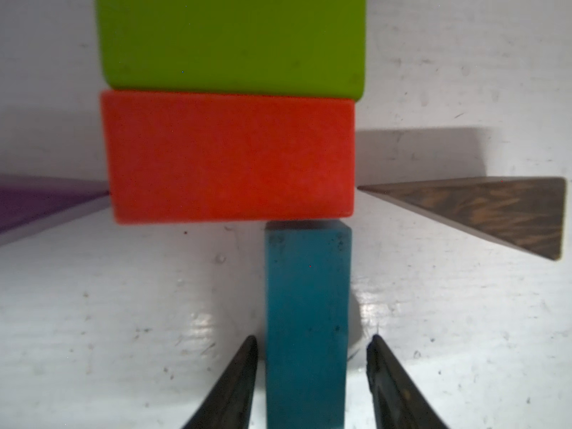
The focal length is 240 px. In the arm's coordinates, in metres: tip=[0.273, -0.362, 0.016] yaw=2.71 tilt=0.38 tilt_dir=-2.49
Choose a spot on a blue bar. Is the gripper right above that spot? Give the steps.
Blue bar: pixel (306, 297)
Where the gripper would land: (312, 346)
Offset right in the picture ≈ -0.005 m
Offset up in the picture ≈ 0.027 m
Picture right, in the arm's axes = (cos(yaw), sin(yaw)) = (cos(2.71), sin(2.71)) = (-0.908, 0.418)
Picture up, in the arm's axes = (-sin(yaw), cos(yaw)) = (-0.418, -0.908)
Move = offset right × picture right + offset up × picture up = -0.005 × (-0.908, 0.418) + 0.027 × (-0.418, -0.908) = (-0.007, -0.027) m
New position = tip + move = (0.273, -0.362) + (-0.007, -0.027) = (0.266, -0.389) m
Length of the move = √((-0.007)² + (-0.027)²) = 0.028 m
Lined up (within 0.02 m)? 0.028 ≥ 0.02, so no
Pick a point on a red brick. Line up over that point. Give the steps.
Red brick: pixel (226, 156)
Where the gripper would land: (312, 346)
Offset right in the picture ≈ -0.026 m
Offset up in the picture ≈ 0.067 m
Picture right, in the arm's axes = (cos(yaw), sin(yaw)) = (cos(2.71), sin(2.71)) = (-0.908, 0.418)
Picture up, in the arm's axes = (-sin(yaw), cos(yaw)) = (-0.418, -0.908)
Move = offset right × picture right + offset up × picture up = -0.026 × (-0.908, 0.418) + 0.067 × (-0.418, -0.908) = (-0.004, -0.072) m
New position = tip + move = (0.273, -0.362) + (-0.004, -0.072) = (0.269, -0.434) m
Length of the move = √((-0.004)² + (-0.072)²) = 0.072 m
Lined up already (within 0.02 m)? 0.072 ≥ 0.02, so no
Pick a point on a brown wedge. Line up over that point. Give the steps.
Brown wedge: pixel (491, 212)
Where the gripper would land: (312, 346)
Offset right in the picture ≈ 0.049 m
Offset up in the picture ≈ 0.052 m
Picture right, in the arm's axes = (cos(yaw), sin(yaw)) = (cos(2.71), sin(2.71)) = (-0.908, 0.418)
Picture up, in the arm's axes = (-sin(yaw), cos(yaw)) = (-0.418, -0.908)
Move = offset right × picture right + offset up × picture up = 0.049 × (-0.908, 0.418) + 0.052 × (-0.418, -0.908) = (-0.066, -0.027) m
New position = tip + move = (0.273, -0.362) + (-0.066, -0.027) = (0.207, -0.389) m
Length of the move = √((-0.066)² + (-0.027)²) = 0.071 m
Lined up already (within 0.02 m)? 0.071 ≥ 0.02, so no
